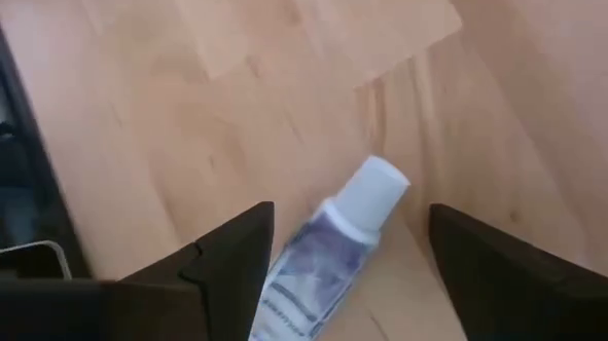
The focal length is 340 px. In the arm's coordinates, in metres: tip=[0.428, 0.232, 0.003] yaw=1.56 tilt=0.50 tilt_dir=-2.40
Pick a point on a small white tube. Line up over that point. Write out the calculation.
Small white tube: pixel (329, 239)
Where the gripper would land: (359, 214)
Offset right in the picture ≈ -0.008 m
Offset up in the picture ≈ -0.007 m
Picture right, in the arm's axes = (cos(yaw), sin(yaw)) = (cos(1.56), sin(1.56)) = (0.011, 1.000)
Picture up, in the arm's axes = (-sin(yaw), cos(yaw)) = (-1.000, 0.011)
Move = offset right · picture right + offset up · picture up = -0.008 · (0.011, 1.000) + (-0.007) · (-1.000, 0.011) = (0.007, -0.008) m
New position = tip + move = (0.428, 0.232) + (0.007, -0.008) = (0.435, 0.224) m
Length of the move = √(0.007² + (-0.008)²) = 0.011 m
Already lined up (within 0.02 m)? 0.011 < 0.02, so yes
